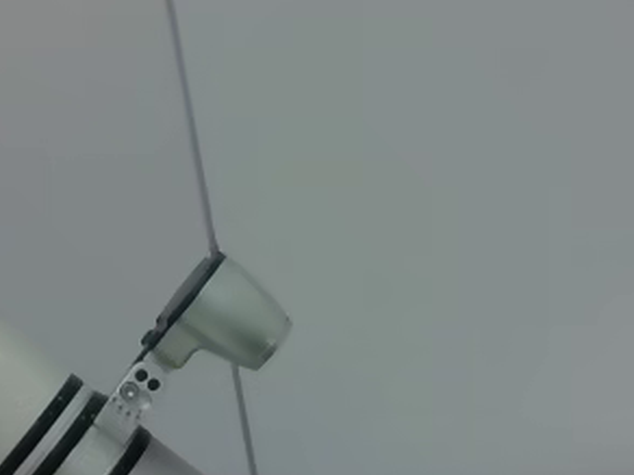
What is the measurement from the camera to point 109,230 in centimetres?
76.7

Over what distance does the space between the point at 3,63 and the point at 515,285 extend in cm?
34.2

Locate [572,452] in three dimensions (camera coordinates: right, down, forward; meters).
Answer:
(0.168, 0.142, 0.863)

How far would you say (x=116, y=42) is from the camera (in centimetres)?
75.6

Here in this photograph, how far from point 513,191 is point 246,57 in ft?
0.624

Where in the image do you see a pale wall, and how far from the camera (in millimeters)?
[511, 96], 824 millimeters

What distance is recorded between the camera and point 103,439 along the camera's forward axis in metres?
0.496

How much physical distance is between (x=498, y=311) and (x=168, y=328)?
36.3 cm

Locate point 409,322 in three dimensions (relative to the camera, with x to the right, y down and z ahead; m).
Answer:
(0.058, 0.053, 0.823)

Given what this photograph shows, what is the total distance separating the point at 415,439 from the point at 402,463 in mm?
17

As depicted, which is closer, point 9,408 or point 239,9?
point 9,408

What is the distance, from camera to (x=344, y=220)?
2.641 feet

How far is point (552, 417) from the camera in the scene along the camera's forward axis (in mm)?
857

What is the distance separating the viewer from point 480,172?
0.824m

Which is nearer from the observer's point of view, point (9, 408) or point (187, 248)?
point (9, 408)

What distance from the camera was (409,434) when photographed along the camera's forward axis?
832 millimetres

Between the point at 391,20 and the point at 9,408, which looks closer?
the point at 9,408

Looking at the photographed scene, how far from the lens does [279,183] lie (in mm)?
791
